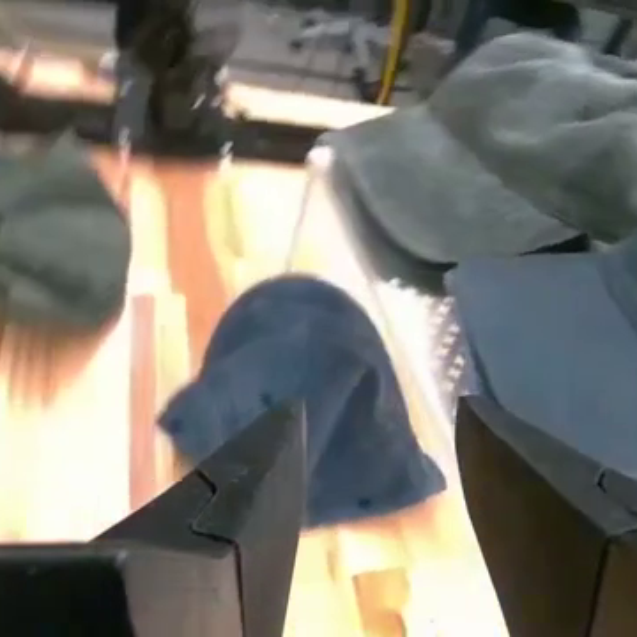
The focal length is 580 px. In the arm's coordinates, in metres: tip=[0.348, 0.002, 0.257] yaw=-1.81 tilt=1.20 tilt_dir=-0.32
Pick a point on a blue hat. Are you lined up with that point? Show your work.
Blue hat: at (294, 351)
Going straight down, the gripper lands: below the image
Offset right in the image ≈ 0.002 m
Offset up in the image ≈ 0.221 m
Image right, in the arm's axes = (cos(yaw), sin(yaw)) = (cos(-1.81), sin(-1.81)) = (-0.237, -0.972)
Image up, in the arm's axes = (-sin(yaw), cos(yaw)) = (0.972, -0.237)
Move = offset right · image right + offset up · image up = 0.002 · (-0.237, -0.972) + 0.221 · (0.972, -0.237) = (0.214, -0.054) m
Goal = tip + move = (0.348, 0.002) + (0.214, -0.054) = (0.562, -0.052) m
Distance to move = √(0.214² + (-0.054)²) = 0.221 m
Lined up (within 0.02 m)? 0.221 ≥ 0.02, so no
